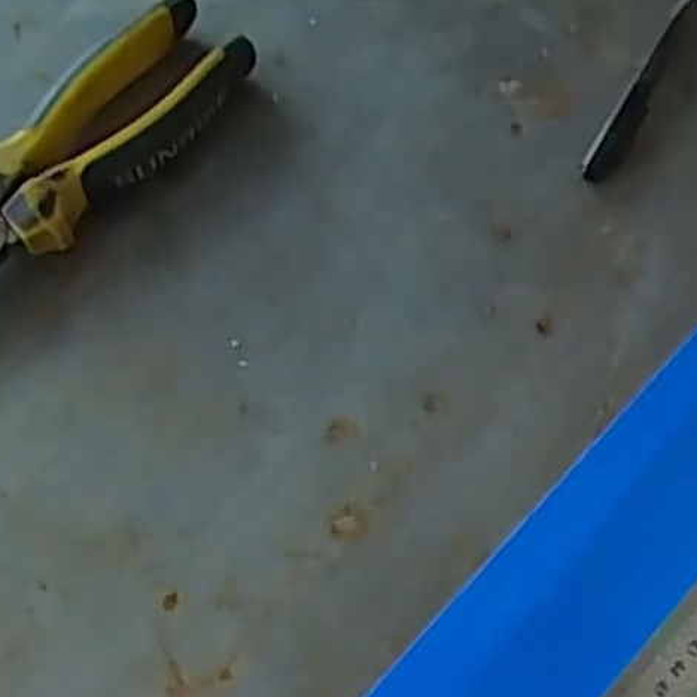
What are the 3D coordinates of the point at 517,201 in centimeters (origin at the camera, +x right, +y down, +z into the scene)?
(7.2, -6.2, 45.3)

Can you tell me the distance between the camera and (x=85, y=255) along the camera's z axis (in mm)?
428

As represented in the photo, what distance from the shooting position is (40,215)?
410 millimetres

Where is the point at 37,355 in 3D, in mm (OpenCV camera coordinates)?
(-126, 3, 416)

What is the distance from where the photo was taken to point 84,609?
1.235ft

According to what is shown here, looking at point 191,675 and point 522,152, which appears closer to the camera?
point 191,675

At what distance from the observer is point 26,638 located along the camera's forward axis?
0.37 meters

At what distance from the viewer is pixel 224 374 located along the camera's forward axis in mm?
417

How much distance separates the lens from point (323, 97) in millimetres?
466

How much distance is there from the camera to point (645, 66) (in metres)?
0.47

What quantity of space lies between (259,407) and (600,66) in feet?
0.72

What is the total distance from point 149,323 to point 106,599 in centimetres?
11.3

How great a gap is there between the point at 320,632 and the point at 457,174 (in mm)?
203

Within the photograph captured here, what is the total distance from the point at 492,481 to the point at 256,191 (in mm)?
159

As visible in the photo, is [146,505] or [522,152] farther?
[522,152]

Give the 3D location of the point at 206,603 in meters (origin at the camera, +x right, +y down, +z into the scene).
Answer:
(-0.053, 0.095, 0.381)

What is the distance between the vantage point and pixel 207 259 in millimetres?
435

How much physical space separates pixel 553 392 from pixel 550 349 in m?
0.02

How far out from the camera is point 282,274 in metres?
0.44

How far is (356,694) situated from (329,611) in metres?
0.03

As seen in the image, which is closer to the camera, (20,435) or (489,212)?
(20,435)
